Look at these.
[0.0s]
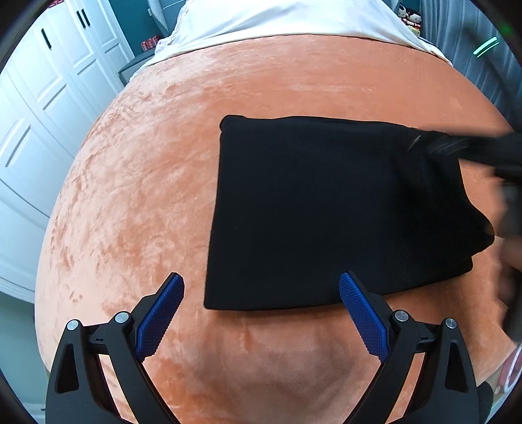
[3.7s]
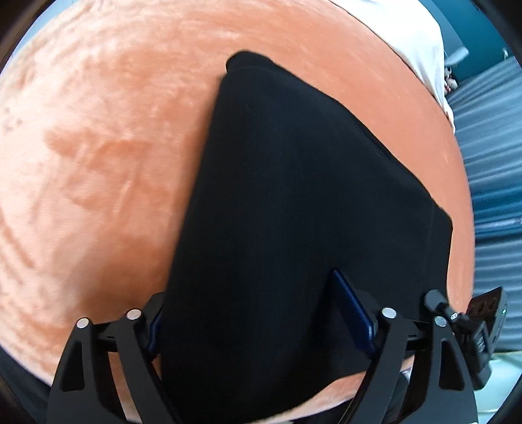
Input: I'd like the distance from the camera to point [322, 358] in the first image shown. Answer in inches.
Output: Its depth is about 5.5 inches.
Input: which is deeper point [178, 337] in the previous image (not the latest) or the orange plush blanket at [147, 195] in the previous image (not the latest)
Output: I'd go with the orange plush blanket at [147, 195] in the previous image (not the latest).
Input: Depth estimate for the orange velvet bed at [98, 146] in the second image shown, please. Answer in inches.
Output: The depth is 3.8 inches.
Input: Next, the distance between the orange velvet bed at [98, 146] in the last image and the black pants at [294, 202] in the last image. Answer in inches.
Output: Best guess: 5.4 inches.
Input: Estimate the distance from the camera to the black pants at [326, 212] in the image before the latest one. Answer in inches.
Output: About 7.1 inches from the camera.
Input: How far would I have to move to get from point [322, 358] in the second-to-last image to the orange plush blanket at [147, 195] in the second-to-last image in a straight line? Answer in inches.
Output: Approximately 11.5 inches.
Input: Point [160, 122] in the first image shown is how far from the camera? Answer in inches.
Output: It's 13.5 inches away.
